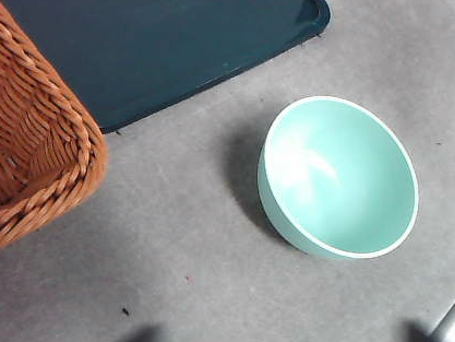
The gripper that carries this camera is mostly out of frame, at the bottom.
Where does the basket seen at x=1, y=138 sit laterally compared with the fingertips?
165 millimeters to the left
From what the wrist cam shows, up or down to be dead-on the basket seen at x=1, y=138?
up
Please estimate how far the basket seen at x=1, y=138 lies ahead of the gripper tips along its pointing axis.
roughly 183 millimeters
